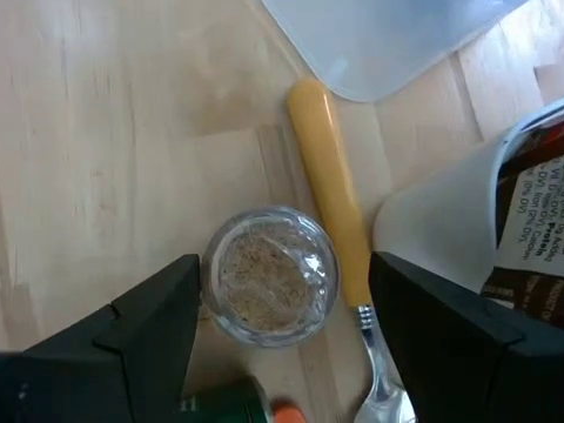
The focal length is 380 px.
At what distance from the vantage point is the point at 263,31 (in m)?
0.168

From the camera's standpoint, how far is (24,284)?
0.445 feet

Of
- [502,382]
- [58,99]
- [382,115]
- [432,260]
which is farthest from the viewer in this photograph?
[382,115]

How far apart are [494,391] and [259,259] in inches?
2.20

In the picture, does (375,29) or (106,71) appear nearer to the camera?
(106,71)

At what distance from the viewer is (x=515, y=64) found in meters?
0.192

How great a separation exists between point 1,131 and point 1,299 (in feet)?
0.211

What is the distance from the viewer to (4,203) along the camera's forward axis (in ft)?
0.452

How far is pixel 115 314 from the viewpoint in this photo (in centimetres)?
6.9

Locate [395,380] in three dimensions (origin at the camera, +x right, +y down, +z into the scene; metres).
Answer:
(0.045, 0.067, 0.156)

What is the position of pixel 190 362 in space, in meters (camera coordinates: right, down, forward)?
(-0.035, 0.058, 0.144)

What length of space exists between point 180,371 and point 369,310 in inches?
3.51

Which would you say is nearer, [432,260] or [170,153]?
[432,260]

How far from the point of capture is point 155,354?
0.233 feet

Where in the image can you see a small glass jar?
(270, 279)

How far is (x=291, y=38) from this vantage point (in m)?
0.170

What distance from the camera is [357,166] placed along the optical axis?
0.551 feet
